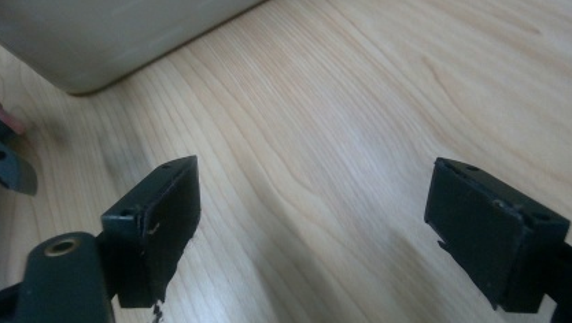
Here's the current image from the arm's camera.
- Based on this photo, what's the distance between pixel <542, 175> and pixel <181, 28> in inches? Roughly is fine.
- 8 inches
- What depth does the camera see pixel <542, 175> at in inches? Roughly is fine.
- 5 inches
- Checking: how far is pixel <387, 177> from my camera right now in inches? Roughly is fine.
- 5 inches
